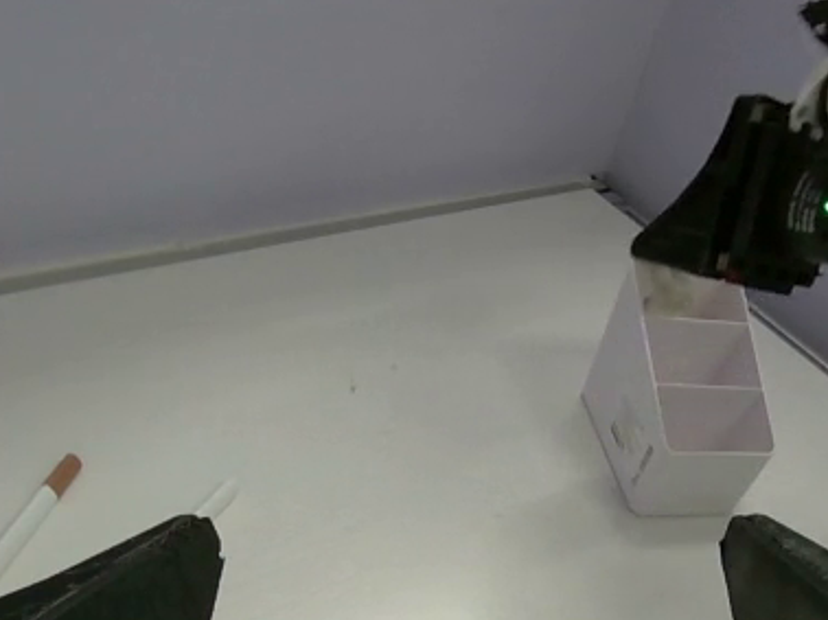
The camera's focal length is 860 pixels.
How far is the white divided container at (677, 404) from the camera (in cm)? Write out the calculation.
Real size ~ 13.6 cm
Edges: (587, 407), (757, 372)
Size in the image = sqrt((757 - 587)**2 + (407 - 372)**2) = 174 px
Distance = focal length * real size / size in the image = 860 * 13.6 / 174 = 67.2 cm
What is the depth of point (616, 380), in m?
0.663
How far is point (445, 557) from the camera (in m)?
0.569
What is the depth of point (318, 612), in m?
0.513
